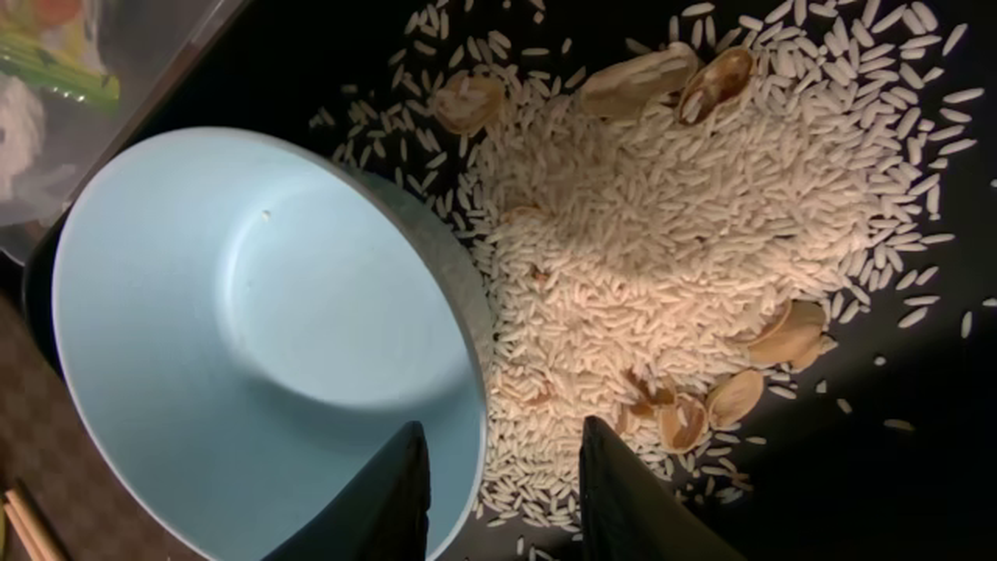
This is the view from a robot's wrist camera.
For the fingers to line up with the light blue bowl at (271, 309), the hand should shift 7.5 cm left.
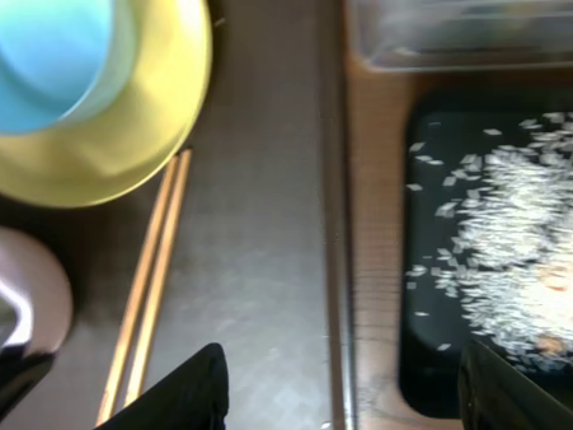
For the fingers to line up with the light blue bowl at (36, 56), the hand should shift 18.9 cm left.
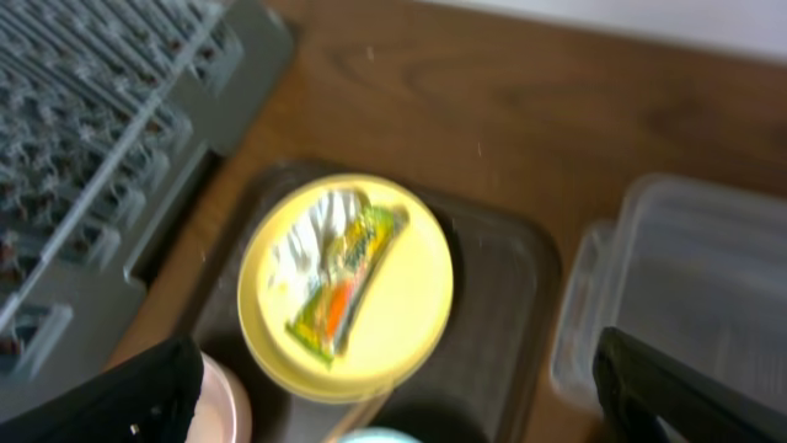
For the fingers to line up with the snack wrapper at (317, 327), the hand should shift 6.2 cm left.
